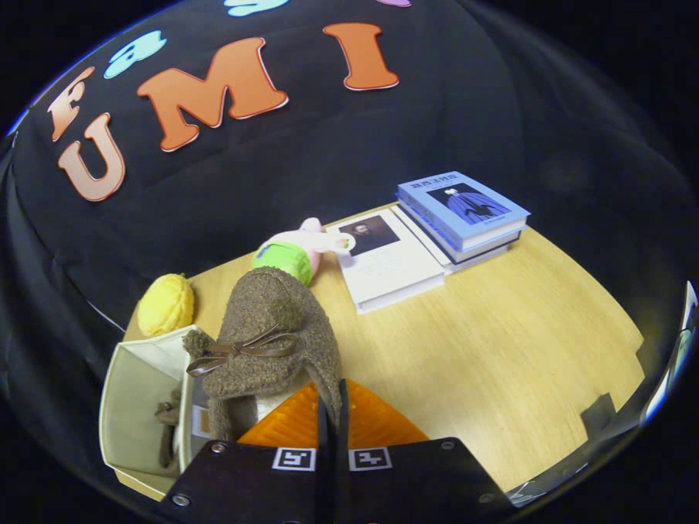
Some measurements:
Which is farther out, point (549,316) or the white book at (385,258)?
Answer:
The white book at (385,258)
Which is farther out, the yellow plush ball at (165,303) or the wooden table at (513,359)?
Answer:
The yellow plush ball
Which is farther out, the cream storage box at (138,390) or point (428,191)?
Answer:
Point (428,191)
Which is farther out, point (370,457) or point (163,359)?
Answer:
Point (163,359)
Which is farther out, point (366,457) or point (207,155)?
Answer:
Point (207,155)
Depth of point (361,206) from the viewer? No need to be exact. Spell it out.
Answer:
Seven hundred fifty-eight millimetres
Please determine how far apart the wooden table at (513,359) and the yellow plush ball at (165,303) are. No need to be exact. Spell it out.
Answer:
Six hundred forty-three millimetres
